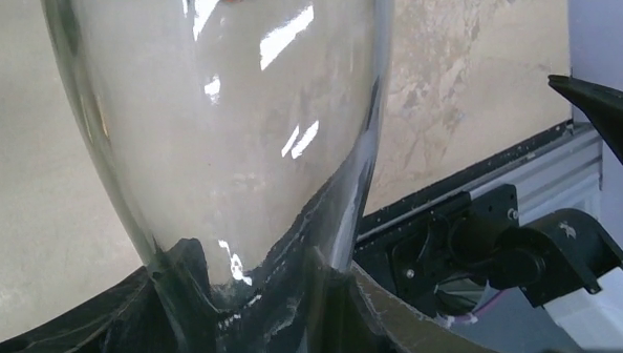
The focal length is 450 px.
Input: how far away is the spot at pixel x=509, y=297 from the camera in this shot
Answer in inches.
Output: About 23.3 in.
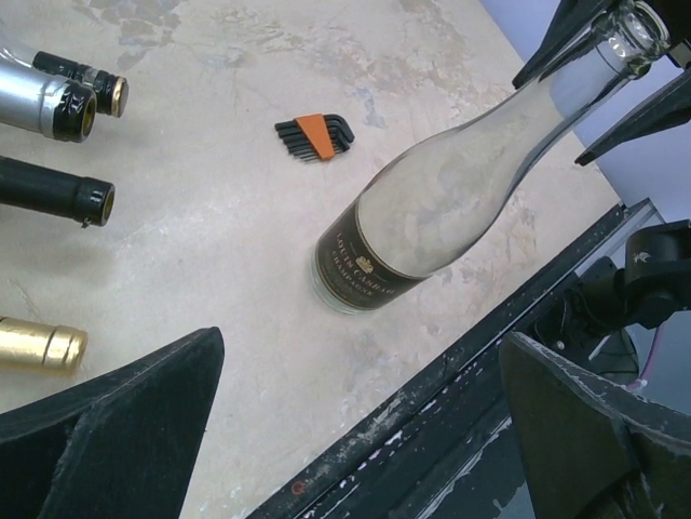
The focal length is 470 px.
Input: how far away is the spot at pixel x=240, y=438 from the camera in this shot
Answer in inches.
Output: About 13.5 in.
